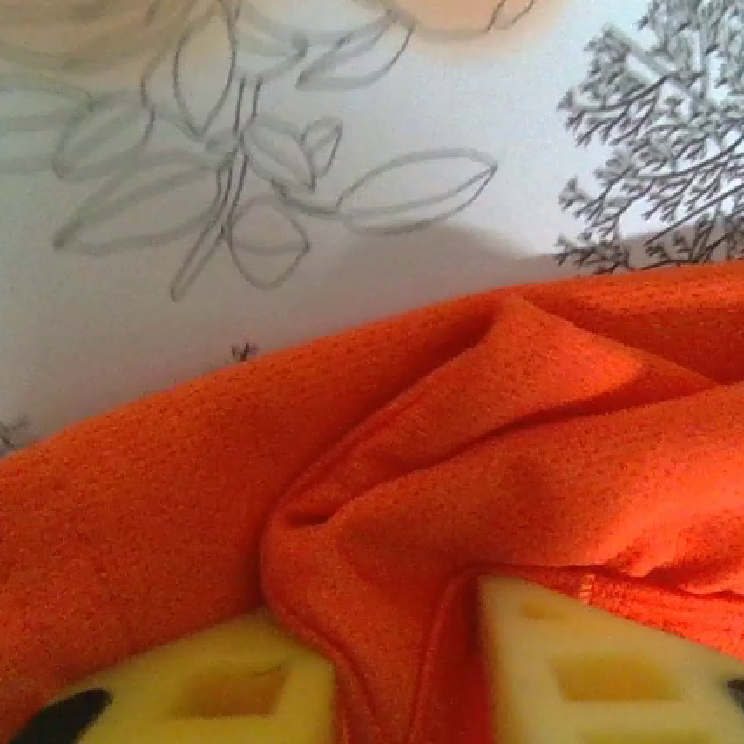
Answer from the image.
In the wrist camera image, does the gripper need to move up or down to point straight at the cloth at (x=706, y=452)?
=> up
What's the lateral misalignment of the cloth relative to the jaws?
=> right 34 mm
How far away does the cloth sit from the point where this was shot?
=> 81 mm
